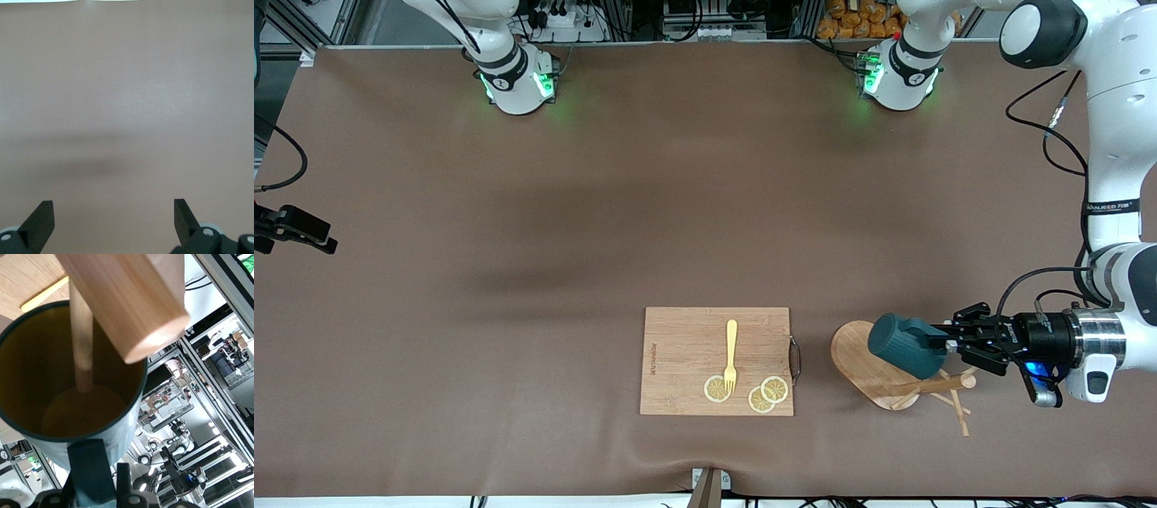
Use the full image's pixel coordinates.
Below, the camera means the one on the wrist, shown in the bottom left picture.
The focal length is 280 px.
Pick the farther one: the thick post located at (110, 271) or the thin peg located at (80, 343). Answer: The thin peg.
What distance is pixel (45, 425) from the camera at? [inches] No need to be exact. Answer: About 8 in.
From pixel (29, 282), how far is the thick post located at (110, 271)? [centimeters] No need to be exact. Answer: About 44 cm.
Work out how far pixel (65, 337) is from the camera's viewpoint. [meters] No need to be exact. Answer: About 0.17 m.
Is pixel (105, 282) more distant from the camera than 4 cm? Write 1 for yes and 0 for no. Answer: 1
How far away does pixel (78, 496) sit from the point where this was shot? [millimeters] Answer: About 123 mm.
